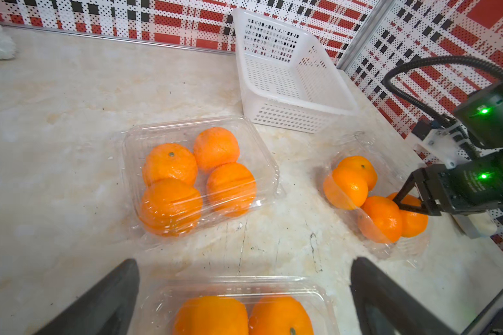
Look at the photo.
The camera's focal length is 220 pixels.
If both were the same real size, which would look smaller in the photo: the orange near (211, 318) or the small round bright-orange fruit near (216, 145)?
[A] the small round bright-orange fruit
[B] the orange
[A] the small round bright-orange fruit

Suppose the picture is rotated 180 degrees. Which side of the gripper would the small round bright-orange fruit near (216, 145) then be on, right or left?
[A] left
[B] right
[B] right

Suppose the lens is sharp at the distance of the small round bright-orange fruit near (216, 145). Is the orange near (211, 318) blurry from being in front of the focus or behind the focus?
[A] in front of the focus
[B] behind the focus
[A] in front of the focus

